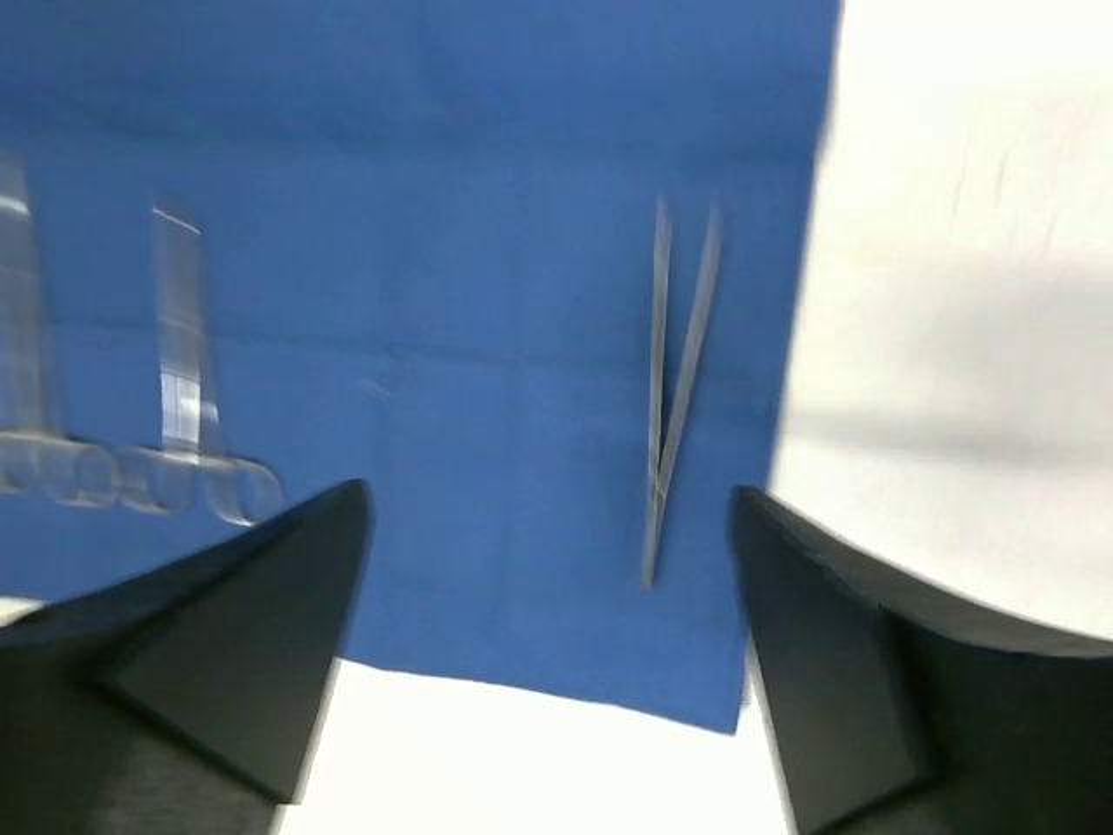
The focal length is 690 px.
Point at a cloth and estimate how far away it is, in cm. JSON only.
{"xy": [419, 183], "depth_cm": 22.9}
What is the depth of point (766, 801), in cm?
26.5
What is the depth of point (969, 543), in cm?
22.7
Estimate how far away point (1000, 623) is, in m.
0.076
